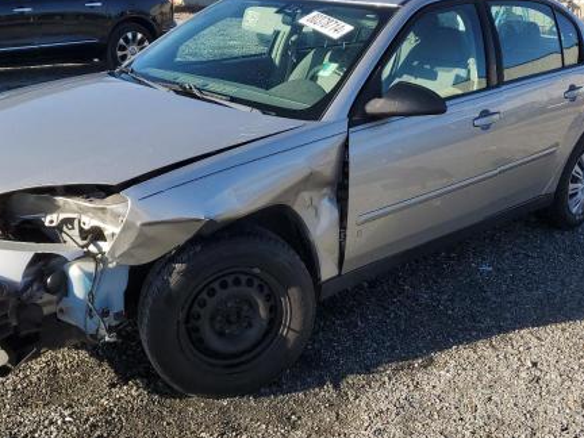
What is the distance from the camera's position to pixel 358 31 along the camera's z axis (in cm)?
334

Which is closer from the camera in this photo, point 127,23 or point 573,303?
point 573,303

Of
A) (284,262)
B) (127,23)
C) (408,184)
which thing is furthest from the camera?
(127,23)

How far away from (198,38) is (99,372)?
6.48ft

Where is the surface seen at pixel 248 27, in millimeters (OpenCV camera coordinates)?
(-255, -1110, 3888)

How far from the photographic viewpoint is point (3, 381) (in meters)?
2.87

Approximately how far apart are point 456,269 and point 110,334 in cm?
239

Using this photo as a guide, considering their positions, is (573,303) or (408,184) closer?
(408,184)

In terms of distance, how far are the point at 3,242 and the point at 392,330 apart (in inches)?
76.5

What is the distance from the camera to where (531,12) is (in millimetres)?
4313

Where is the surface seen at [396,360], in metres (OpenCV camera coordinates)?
(0.48, 0.65, 3.24)

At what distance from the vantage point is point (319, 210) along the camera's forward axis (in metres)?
2.93

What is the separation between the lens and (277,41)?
3.65m

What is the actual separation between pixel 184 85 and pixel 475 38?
1.65 meters

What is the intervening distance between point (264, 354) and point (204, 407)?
0.32 meters

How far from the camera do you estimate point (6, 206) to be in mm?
2525

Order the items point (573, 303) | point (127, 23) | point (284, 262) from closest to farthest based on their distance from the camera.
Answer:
point (284, 262) → point (573, 303) → point (127, 23)

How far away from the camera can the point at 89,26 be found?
8836 mm

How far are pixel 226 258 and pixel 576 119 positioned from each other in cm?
292

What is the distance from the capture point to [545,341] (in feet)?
11.5

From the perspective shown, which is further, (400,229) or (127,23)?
(127,23)

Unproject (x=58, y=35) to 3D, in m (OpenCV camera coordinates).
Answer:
(-3.04, -2.39, 8.63)

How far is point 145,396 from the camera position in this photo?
2.84 metres
